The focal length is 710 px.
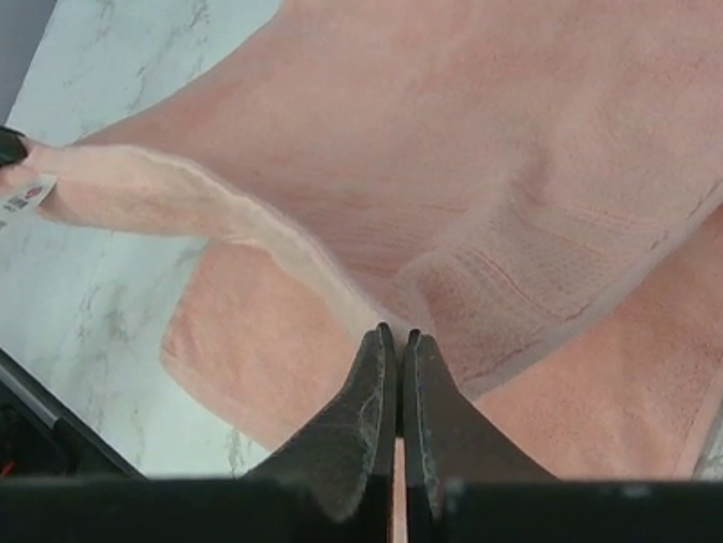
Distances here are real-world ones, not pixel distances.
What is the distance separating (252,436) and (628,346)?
23.8cm

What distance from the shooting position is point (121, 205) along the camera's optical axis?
0.31m

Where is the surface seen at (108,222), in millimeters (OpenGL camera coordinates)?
(-114, 23, -326)

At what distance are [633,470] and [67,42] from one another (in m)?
0.68

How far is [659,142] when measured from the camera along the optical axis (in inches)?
11.91

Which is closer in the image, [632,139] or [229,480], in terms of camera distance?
[229,480]

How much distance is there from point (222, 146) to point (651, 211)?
0.891ft

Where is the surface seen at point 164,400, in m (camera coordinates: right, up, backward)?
(-0.135, -0.089, -0.500)

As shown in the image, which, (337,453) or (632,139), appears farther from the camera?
(632,139)

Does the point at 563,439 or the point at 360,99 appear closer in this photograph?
the point at 563,439

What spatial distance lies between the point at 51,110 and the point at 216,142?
342mm

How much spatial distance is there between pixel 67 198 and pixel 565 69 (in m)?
0.25

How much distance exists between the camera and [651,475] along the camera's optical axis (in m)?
0.29

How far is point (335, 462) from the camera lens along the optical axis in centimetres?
8.3

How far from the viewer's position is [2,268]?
69.1cm

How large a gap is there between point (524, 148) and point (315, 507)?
12.61 inches

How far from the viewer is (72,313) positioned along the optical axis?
0.60 metres

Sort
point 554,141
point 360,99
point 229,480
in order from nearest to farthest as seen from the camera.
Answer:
point 229,480 → point 554,141 → point 360,99

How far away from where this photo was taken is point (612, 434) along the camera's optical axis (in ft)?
1.00

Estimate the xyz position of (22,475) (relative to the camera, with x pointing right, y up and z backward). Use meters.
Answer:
(-0.261, -0.157, -0.563)

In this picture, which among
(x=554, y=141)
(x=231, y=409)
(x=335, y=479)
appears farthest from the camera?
(x=231, y=409)

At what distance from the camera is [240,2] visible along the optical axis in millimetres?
556

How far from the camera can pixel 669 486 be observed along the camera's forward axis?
1.33 inches
